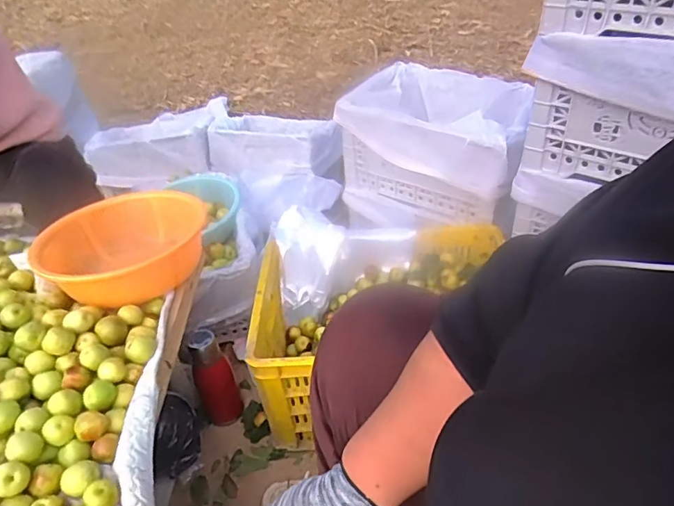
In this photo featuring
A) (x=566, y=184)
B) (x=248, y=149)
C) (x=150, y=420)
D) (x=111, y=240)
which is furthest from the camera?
(x=248, y=149)

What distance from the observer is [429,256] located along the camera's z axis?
3.606 feet

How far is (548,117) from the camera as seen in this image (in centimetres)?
82.5

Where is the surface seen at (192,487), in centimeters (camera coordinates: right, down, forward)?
(-27.7, 45.4, 96.9)

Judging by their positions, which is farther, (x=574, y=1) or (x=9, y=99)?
(x=9, y=99)

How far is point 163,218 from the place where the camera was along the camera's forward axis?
0.954 meters

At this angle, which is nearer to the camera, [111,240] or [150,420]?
[150,420]

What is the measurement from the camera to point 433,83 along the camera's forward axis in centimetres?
125.4

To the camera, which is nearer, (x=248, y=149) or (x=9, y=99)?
(x=9, y=99)

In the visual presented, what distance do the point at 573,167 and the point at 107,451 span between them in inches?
32.54

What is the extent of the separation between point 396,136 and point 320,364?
25.83 inches

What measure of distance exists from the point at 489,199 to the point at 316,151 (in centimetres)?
91.9

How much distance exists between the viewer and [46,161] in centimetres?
114.0

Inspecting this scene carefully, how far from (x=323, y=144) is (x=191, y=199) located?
1000 mm

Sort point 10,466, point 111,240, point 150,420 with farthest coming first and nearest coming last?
1. point 111,240
2. point 150,420
3. point 10,466

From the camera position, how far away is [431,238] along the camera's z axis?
1090mm

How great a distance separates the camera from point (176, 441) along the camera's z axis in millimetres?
945

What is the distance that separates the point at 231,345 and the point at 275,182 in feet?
1.727

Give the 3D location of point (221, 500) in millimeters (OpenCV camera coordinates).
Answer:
(-217, 470, 946)

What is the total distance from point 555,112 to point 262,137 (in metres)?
1.215

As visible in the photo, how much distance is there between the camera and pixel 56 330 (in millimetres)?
693

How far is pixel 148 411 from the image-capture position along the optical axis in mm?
645

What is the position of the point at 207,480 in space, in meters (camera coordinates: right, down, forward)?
(-0.252, 0.446, 0.979)
